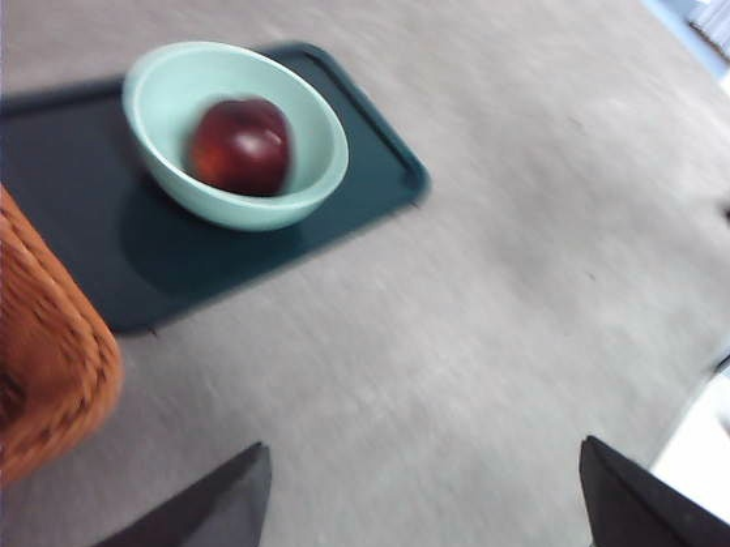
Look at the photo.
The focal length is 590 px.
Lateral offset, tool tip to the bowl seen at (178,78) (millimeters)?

150 millimeters left, more or less.

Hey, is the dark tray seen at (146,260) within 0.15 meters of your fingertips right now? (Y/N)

N

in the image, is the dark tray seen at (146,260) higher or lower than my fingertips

In the image, the dark tray seen at (146,260) appears higher than the fingertips.

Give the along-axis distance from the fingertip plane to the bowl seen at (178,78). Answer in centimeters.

The bowl seen at (178,78): 27.7 centimeters.

